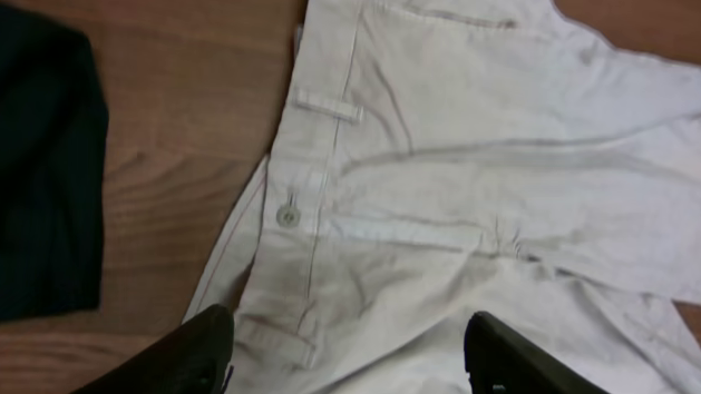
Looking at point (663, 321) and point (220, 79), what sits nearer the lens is point (220, 79).
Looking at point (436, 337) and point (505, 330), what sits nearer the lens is point (505, 330).
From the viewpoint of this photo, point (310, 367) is 266mm away.
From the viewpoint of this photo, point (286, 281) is 268mm away.
